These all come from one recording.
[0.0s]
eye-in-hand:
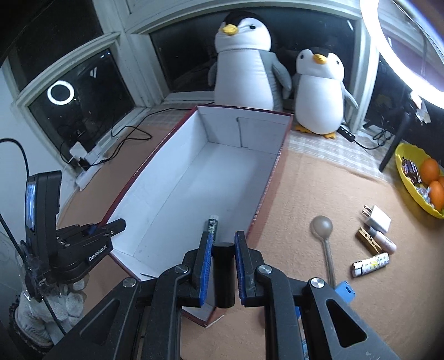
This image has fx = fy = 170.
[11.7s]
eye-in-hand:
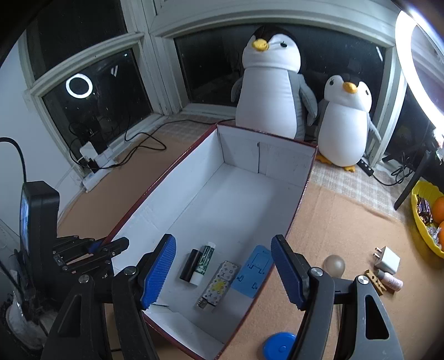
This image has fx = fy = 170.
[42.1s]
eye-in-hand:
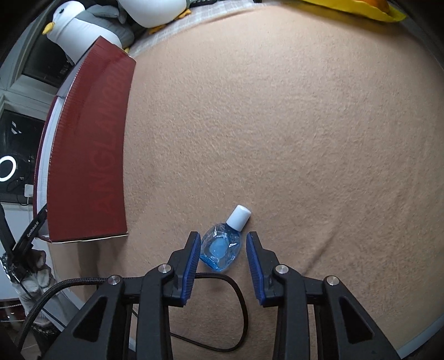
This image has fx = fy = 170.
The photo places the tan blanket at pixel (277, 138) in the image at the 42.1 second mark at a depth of 136 millimeters.
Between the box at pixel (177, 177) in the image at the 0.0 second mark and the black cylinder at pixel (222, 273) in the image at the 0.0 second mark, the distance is 258 millimeters.
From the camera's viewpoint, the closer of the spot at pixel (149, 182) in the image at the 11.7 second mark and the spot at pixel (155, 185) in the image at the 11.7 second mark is the spot at pixel (155, 185) in the image at the 11.7 second mark.
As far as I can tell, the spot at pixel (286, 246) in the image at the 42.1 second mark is 126 millimeters from the camera.
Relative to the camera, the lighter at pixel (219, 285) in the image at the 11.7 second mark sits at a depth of 217 millimeters.
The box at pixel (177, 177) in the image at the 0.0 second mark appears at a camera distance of 334 millimeters.
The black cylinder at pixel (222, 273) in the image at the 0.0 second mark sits 108 millimeters from the camera.
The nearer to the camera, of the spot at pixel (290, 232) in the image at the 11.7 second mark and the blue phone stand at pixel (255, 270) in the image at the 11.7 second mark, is the blue phone stand at pixel (255, 270) in the image at the 11.7 second mark.
